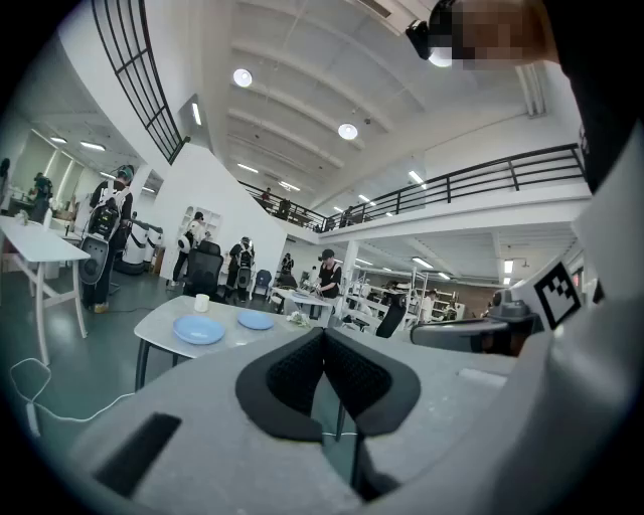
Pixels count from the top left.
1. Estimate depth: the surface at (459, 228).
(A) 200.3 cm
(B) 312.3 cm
(A) 200.3 cm
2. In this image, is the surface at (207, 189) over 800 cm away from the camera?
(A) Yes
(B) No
(B) No
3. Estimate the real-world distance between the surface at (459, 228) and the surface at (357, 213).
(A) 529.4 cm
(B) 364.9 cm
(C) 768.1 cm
(B) 364.9 cm
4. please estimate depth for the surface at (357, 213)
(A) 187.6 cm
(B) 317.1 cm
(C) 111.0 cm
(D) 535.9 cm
(D) 535.9 cm
